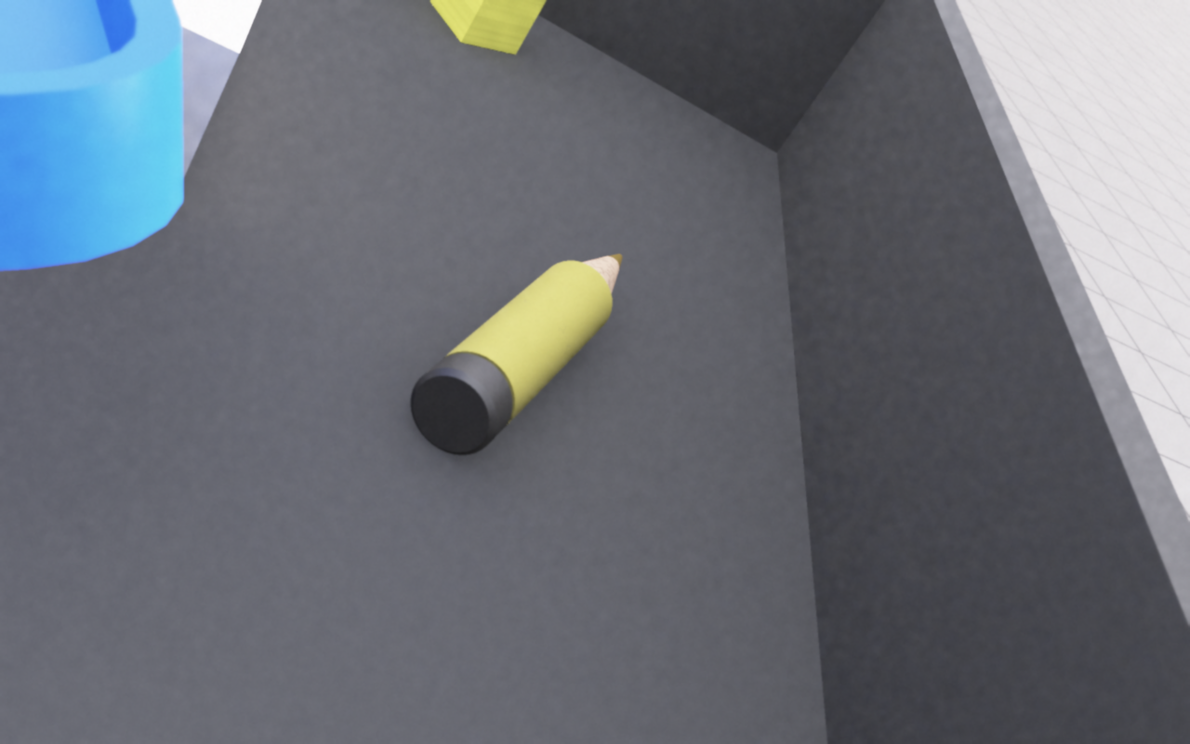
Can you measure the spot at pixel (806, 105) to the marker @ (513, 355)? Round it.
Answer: ~9 inches
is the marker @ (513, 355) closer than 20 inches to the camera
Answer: yes
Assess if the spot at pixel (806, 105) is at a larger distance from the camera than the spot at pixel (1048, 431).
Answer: yes
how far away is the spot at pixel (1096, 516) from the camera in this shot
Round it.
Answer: 8 inches or so.
